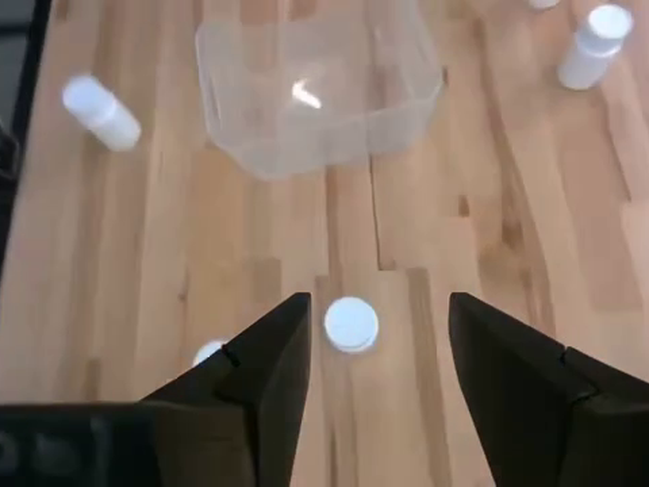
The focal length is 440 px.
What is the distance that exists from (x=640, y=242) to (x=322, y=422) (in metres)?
0.318

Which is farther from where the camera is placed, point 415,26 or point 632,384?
point 415,26

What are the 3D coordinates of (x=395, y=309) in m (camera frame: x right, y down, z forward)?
(0.063, 0.058, 0.383)

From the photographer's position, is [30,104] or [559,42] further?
[30,104]

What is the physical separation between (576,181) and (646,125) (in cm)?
9.4

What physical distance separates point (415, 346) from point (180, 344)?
0.681 feet

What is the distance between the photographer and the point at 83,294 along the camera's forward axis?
423 millimetres

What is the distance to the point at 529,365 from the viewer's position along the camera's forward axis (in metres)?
0.069

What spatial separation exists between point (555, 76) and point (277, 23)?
0.301 m

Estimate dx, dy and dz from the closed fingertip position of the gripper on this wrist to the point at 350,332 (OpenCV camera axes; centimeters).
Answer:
(0.3, 4.4, 20.2)

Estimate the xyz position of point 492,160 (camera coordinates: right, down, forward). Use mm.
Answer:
(162, -80, 413)

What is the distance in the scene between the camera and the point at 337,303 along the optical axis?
1.042ft

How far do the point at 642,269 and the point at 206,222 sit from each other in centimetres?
39.8

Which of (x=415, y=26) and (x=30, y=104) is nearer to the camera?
(x=415, y=26)

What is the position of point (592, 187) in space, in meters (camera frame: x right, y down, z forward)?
(0.249, -0.052, 0.392)

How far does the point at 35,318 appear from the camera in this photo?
0.422m

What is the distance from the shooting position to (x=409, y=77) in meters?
0.451

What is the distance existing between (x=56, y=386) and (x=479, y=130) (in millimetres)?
458

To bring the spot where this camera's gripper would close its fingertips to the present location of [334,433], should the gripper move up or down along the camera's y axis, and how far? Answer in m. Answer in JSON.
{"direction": "down", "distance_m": 0.137}

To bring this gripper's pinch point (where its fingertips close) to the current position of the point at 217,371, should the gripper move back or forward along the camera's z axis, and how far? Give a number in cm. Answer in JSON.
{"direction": "back", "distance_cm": 4.1}

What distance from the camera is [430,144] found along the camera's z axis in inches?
16.75

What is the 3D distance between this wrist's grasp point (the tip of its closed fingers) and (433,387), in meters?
0.280

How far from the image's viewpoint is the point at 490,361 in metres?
0.082

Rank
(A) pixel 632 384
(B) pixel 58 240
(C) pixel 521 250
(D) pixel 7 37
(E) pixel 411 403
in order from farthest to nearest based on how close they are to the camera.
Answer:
(D) pixel 7 37 → (B) pixel 58 240 → (C) pixel 521 250 → (E) pixel 411 403 → (A) pixel 632 384

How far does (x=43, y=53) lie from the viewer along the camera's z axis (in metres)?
0.518

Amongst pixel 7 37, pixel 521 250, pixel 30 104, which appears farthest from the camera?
pixel 7 37

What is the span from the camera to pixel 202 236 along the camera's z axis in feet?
1.398
